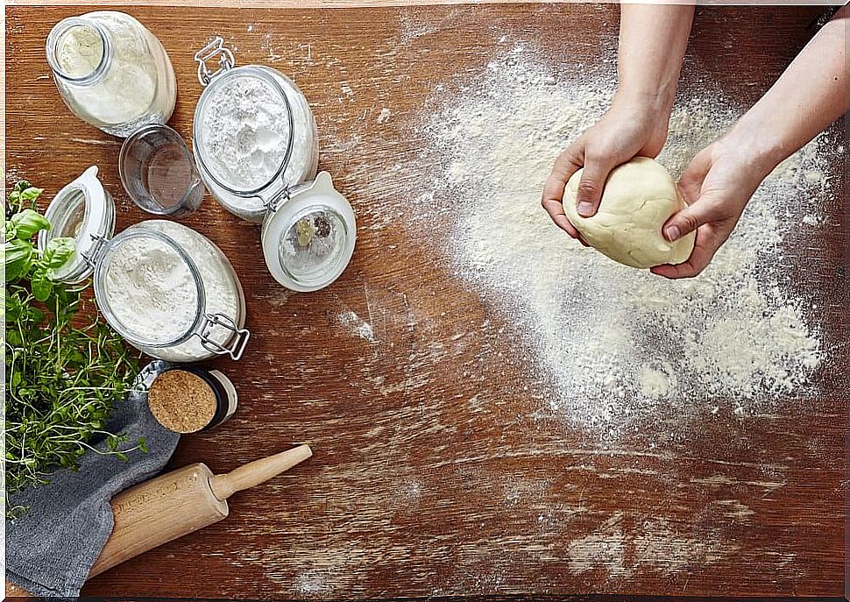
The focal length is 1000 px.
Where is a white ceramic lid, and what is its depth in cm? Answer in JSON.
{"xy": [310, 237], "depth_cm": 89.1}
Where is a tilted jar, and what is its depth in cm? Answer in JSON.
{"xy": [177, 256], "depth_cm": 84.1}
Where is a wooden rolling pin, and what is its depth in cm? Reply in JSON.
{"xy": [181, 505], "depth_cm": 89.4}
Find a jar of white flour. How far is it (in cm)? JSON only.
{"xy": [272, 169], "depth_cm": 85.7}
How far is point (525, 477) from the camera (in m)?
0.936
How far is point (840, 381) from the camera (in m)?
0.937
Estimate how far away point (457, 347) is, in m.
0.934
